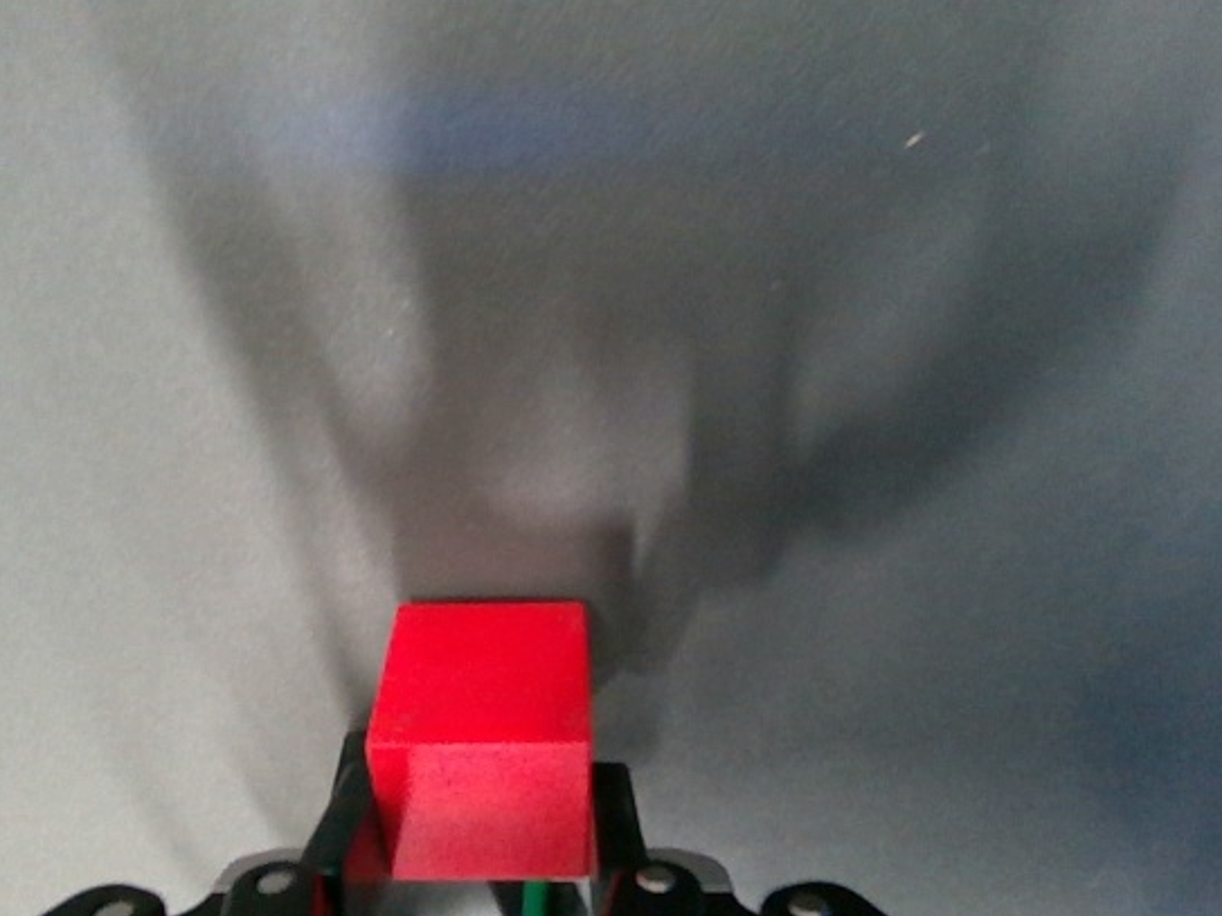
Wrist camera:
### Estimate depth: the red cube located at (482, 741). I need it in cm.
13.9 cm

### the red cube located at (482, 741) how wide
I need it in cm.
3.5 cm

